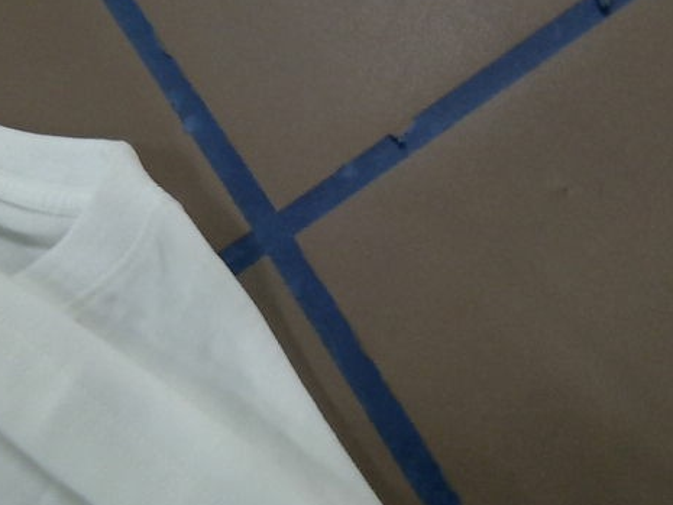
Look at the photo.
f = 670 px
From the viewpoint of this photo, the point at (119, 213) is 0.222 meters away.
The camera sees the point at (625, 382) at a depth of 0.177 meters.
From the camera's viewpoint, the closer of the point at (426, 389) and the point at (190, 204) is the point at (426, 389).
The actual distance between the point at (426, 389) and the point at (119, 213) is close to 0.115 meters.
